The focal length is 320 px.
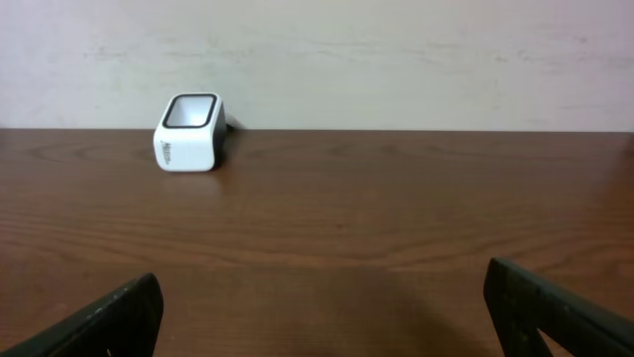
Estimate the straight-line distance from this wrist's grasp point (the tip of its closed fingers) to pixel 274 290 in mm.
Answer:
222

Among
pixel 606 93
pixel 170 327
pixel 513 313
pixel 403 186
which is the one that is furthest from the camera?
pixel 606 93

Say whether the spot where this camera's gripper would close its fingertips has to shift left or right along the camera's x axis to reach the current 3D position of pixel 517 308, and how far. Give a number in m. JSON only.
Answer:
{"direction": "right", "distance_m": 0.051}

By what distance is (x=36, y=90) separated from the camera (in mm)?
611

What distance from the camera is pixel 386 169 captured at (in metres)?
0.49

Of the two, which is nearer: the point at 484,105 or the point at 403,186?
the point at 403,186

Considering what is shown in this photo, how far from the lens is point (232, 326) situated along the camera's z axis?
0.27m

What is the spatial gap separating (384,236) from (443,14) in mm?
380

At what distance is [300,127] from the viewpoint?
2.038ft

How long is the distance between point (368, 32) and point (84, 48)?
497 millimetres

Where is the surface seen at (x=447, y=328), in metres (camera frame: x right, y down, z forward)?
(0.111, 0.126, 0.266)

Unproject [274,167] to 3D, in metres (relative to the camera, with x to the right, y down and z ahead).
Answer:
(-0.061, -0.016, 0.502)

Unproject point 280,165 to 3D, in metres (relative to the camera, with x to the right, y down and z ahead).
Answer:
(-0.052, -0.019, 0.508)

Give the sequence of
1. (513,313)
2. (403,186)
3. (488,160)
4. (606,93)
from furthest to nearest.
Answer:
(606,93)
(488,160)
(403,186)
(513,313)

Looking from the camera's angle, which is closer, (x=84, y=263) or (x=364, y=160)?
(x=84, y=263)

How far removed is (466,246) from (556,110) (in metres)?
0.41

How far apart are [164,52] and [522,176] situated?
2.027ft

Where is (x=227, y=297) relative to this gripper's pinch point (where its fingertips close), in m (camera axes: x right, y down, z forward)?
(-0.080, 0.076, 0.201)

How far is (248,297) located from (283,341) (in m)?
0.06

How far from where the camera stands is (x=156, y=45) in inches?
21.89

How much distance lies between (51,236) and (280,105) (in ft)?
1.29

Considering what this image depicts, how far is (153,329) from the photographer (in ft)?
0.29

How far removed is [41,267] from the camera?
329 millimetres

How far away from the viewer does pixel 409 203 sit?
1.366 feet

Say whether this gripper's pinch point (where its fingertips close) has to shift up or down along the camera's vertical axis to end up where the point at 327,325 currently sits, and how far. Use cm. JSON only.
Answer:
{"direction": "down", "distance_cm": 9.0}

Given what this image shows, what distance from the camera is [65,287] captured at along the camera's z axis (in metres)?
0.31

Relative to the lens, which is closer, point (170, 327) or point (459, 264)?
point (170, 327)
